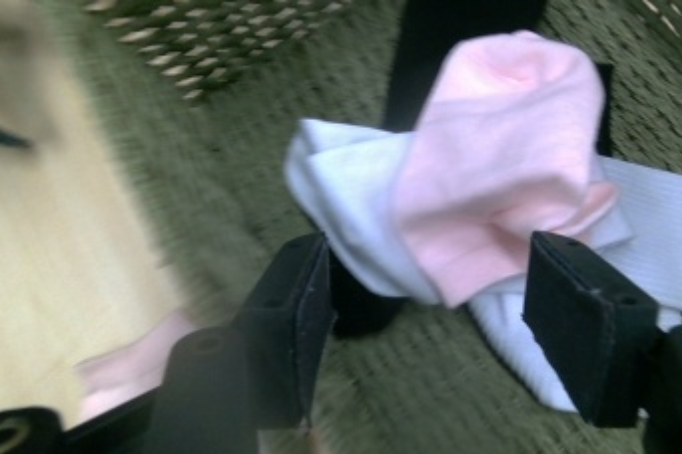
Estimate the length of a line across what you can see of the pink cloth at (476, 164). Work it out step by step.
Real span ~ 9.4 cm
Edge pixels: (392, 207), (602, 102)
Apparent span = sqrt((602 - 392)**2 + (207 - 102)**2) = 235 px
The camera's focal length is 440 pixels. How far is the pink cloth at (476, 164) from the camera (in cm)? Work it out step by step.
Depth = focal length * real span / apparent span = 440 * 9.4 / 235 = 17.6 cm
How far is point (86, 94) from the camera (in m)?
0.133
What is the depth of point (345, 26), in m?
0.258
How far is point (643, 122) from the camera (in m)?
0.230
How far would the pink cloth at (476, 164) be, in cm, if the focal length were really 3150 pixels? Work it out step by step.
Depth = focal length * real span / apparent span = 3150 * 9.4 / 235 = 126.0 cm
